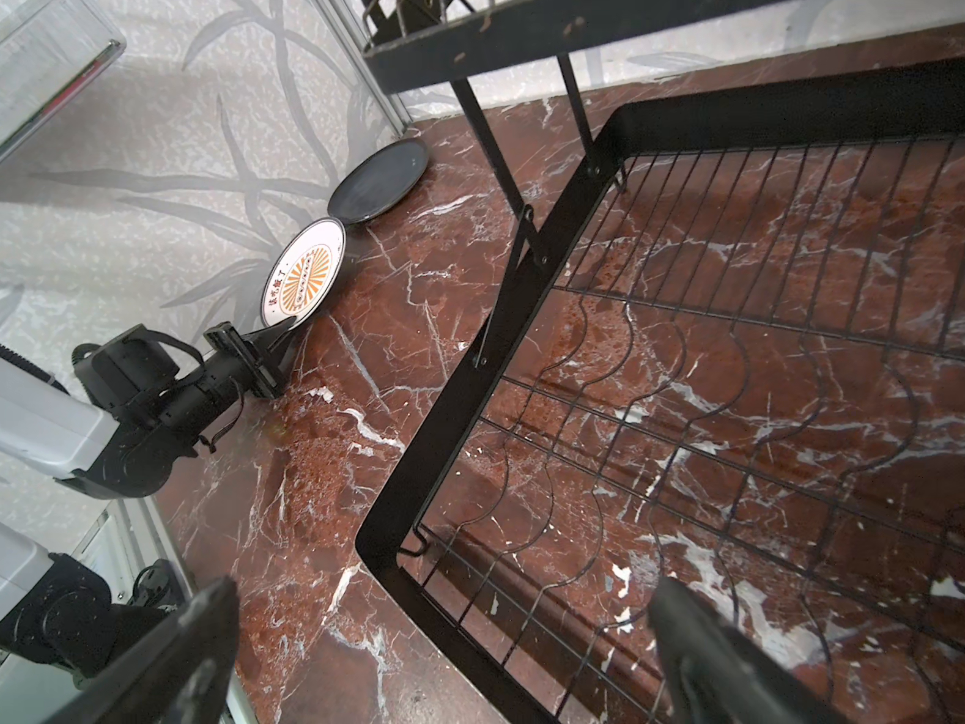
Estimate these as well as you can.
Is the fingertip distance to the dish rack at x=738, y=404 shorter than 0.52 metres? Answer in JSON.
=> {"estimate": true}
